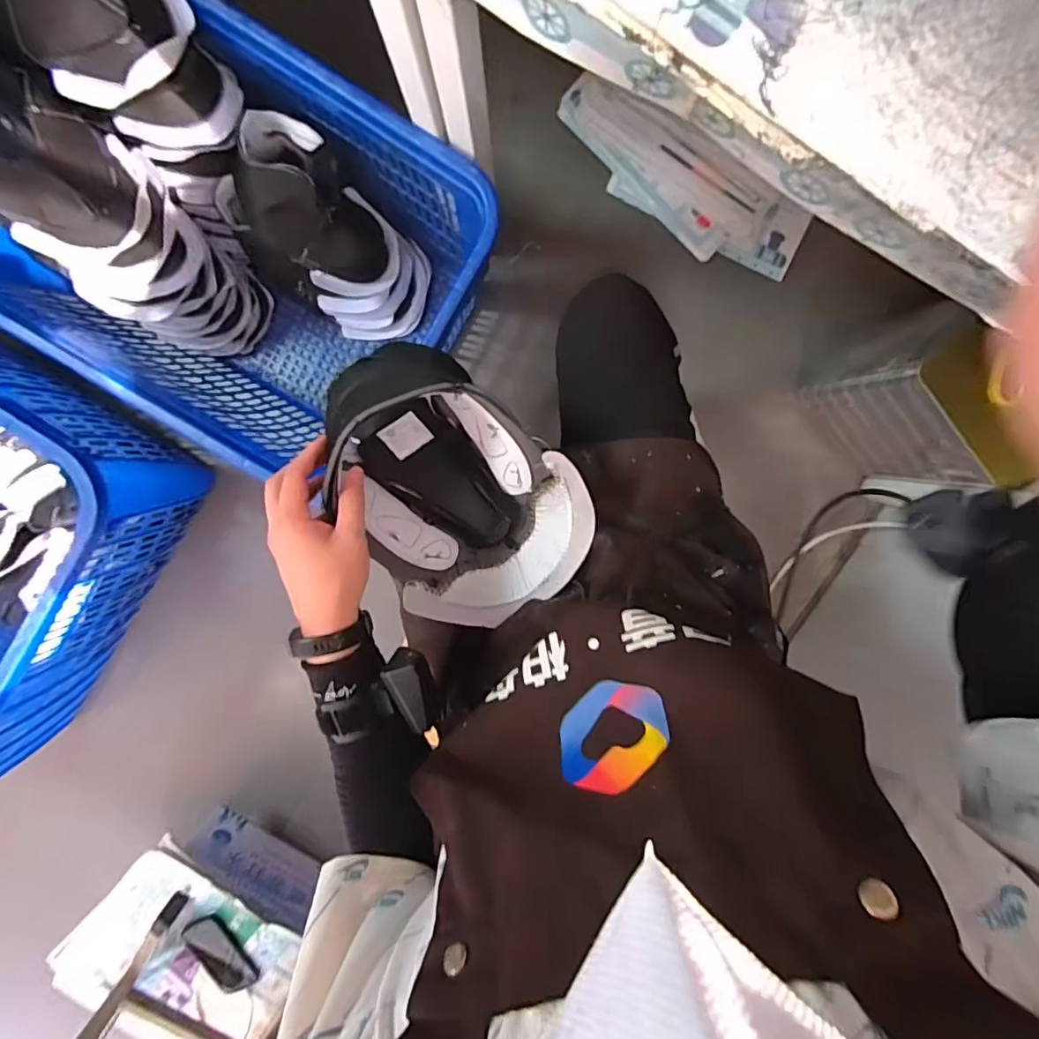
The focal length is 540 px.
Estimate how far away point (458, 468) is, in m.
0.447
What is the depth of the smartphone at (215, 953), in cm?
106.3
